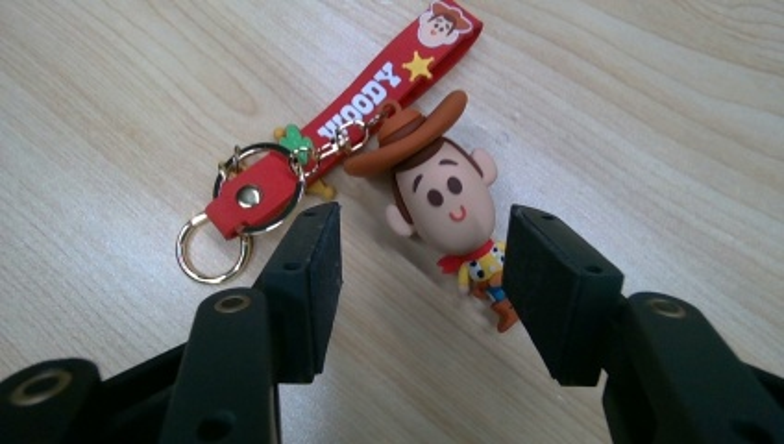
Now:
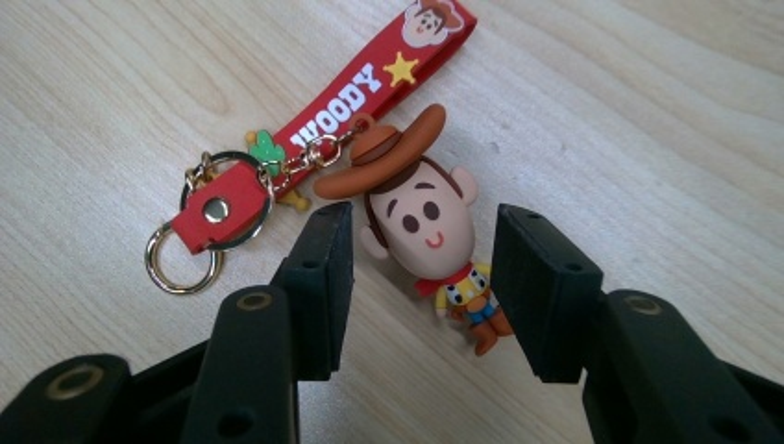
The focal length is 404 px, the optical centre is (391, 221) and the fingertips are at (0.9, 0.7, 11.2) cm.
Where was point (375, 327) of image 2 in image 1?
[403, 310]
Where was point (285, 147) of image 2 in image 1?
[313, 138]
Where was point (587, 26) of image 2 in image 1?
[578, 32]
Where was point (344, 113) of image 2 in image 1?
[368, 107]
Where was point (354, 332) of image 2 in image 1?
[382, 315]
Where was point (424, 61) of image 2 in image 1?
[439, 59]
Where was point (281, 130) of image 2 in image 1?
[309, 124]
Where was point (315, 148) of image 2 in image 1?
[343, 134]
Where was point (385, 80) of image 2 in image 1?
[404, 76]
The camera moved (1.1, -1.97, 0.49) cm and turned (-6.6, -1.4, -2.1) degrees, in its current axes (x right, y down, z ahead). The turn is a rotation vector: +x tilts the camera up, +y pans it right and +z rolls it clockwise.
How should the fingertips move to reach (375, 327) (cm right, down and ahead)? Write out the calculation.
In image 1: (403, 310)
Lens distortion: small
With the camera's turn undone = (403, 310) rotated by (6.6, 1.4, 2.1) degrees = (410, 263)
Shift in y = 263 - 327 = -64 px
Pixels from centre = 263 - 221 = 42 px
Depth = (focal length · move down - pixels from centre · move ahead) / shift = (404 · (-1.97) - 42 · 0.49) / (-64) = (-795.88 - 20.58) / (-64) = -816.46 / (-64) = 12.8 cm
Right of the camera = (x - centre x) · depth / focal length = (375 - 391) · 12.8 / 404 = -0.5 cm
Down from the camera = (y - centre y) · depth / focal length = (327 - 221) · 12.8 / 404 = 3.4 cm
From the fingertips = (right, down, depth) - fingertips = (-0.5, 3.4, 12.8) - (0.9, 0.7, 11.2) = (-1.4, 2.7, 1.6) cm
Between the fingers? no
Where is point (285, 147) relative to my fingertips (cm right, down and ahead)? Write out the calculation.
In image 1: (313, 138)
Lens distortion: small
With the camera's turn undone = (313, 138) rotated by (6.6, 1.4, 2.1) degrees = (325, 86)
Shift in y = 86 - 147 = -61 px
Pixels from centre = 86 - 221 = -135 px
Depth = (focal length · move down - pixels from centre · move ahead) / shift = (404 · (-1.97) - (-135) · 0.49) / (-61) = (-795.88 - (-66.15)) / (-61) = -729.73 / (-61) = 12.0 cm
Right of the camera = (x - centre x) · depth / focal length = (285 - 391) · 12.0 / 404 = -3.1 cm
Down from the camera = (y - centre y) · depth / focal length = (147 - 221) · 12.0 / 404 = -2.2 cm
From the fingertips = (right, down, depth) - fingertips = (-3.1, -2.2, 12.0) - (0.9, 0.7, 11.2) = (-4.0, -2.9, 0.8) cm
Between the fingers? no
